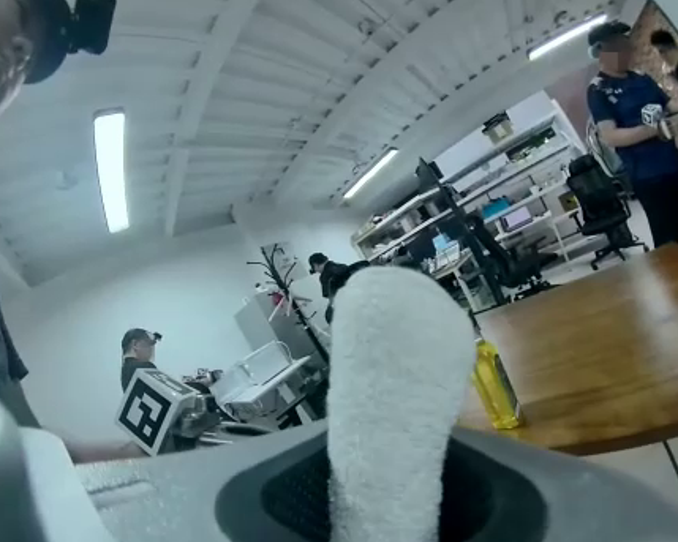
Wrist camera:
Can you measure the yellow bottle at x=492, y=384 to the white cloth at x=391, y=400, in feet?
1.0 feet

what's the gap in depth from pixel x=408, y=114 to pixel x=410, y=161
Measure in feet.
3.3 feet

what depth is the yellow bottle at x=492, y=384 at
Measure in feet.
0.9 feet

